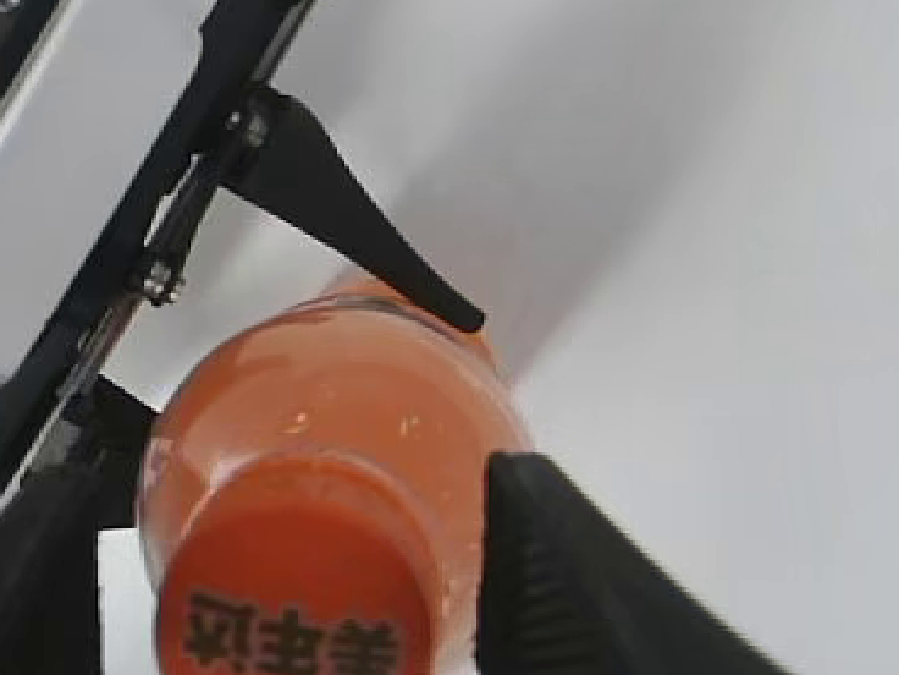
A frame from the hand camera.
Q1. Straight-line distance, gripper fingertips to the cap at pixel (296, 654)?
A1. 0.010 meters

